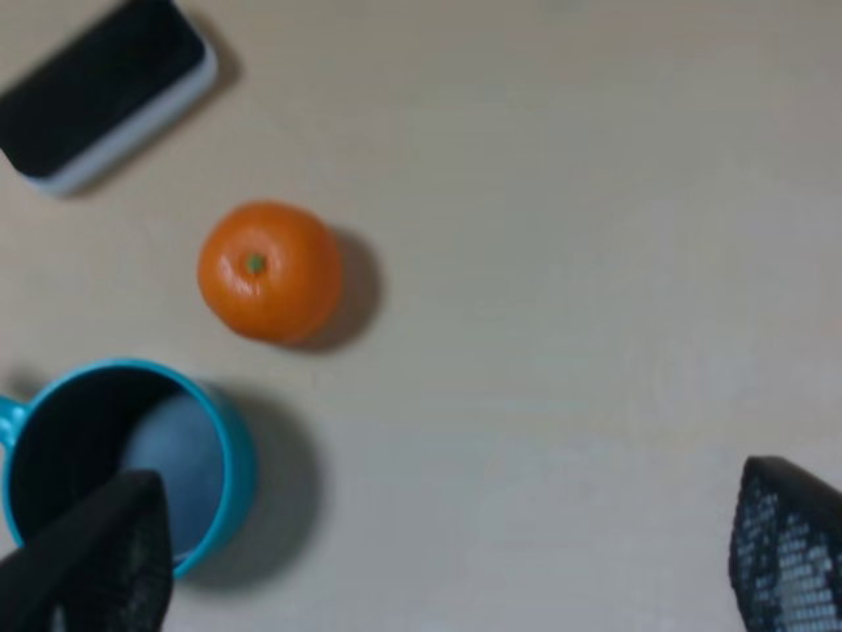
### Jaw opening for the orange fruit?
About 7.5 centimeters.

### Could you tell me how far apart the orange fruit at (270, 270) and the pot at (125, 456) really are?
About 14.6 centimeters.

